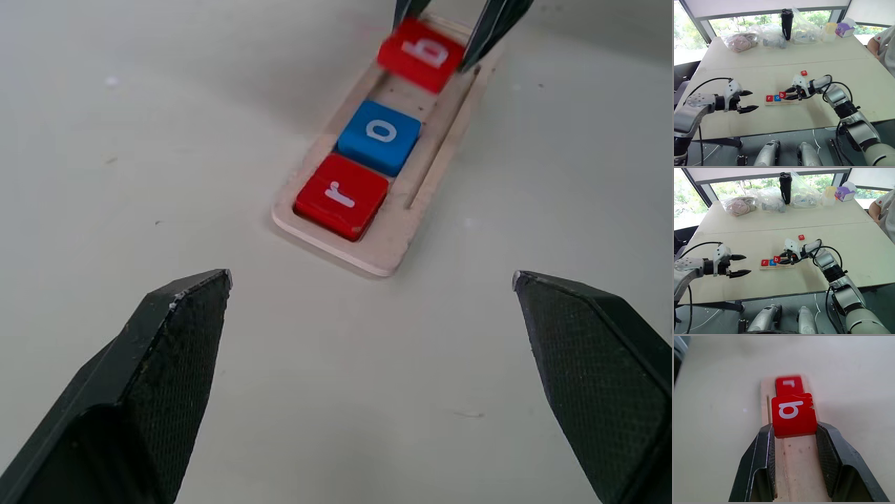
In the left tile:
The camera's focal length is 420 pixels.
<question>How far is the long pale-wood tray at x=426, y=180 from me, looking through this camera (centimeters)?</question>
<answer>About 19.0 centimeters</answer>
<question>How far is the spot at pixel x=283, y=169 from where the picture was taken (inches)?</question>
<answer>About 7.5 inches</answer>
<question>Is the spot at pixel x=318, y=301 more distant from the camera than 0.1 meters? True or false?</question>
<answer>True</answer>
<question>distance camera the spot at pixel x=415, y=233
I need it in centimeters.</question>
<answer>About 17.9 centimeters</answer>
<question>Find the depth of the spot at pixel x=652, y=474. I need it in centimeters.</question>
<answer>About 5.9 centimeters</answer>
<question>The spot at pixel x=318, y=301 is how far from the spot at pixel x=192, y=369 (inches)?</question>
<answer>About 3.5 inches</answer>
